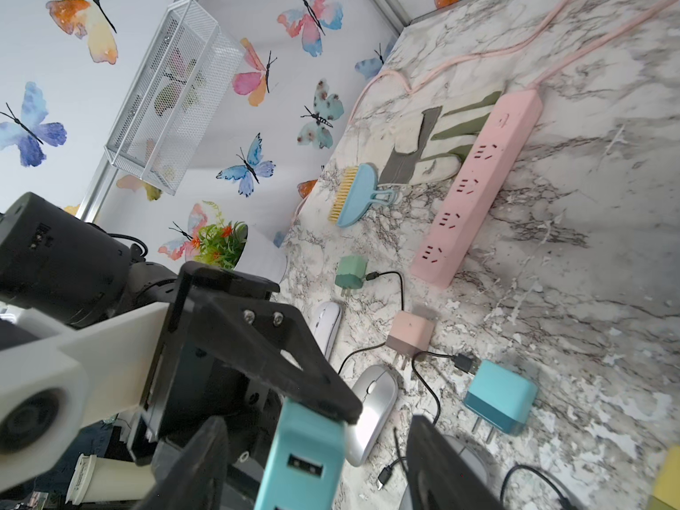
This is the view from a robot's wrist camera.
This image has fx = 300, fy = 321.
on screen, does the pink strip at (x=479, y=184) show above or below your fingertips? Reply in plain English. The pink strip at (x=479, y=184) appears above the fingertips in the image.
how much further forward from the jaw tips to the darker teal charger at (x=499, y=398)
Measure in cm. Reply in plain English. The darker teal charger at (x=499, y=398) lies ahead of the gripper tips, along the gripper axis, by 11.5 cm.
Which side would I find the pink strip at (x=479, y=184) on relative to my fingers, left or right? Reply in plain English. The pink strip at (x=479, y=184) is positioned to the gripper's right.
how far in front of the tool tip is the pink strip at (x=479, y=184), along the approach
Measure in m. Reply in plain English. Looking down the gripper's axis, the fingertips are behind the pink strip at (x=479, y=184) by 0.278 m.
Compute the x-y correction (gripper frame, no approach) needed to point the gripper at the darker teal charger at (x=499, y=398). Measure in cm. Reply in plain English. To center the darker teal charger at (x=499, y=398) on the tool axis, the gripper moves 15.8 cm right and 11.5 cm down.
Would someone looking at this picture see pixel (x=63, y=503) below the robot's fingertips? Yes.
